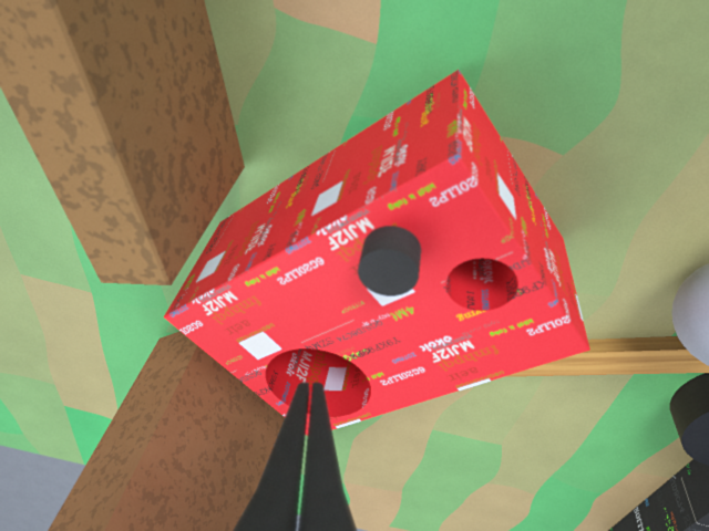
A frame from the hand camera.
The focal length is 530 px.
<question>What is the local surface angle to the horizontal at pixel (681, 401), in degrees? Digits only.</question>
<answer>90</answer>
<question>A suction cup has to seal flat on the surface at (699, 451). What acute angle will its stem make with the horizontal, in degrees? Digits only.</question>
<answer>90</answer>
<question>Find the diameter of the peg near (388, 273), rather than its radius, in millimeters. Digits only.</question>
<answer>17</answer>
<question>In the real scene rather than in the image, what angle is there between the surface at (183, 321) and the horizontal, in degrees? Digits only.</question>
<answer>0</answer>
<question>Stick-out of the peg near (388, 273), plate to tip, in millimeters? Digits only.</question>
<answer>11</answer>
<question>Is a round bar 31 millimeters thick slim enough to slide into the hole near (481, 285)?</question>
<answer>no</answer>
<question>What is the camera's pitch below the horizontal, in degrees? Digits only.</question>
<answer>49</answer>
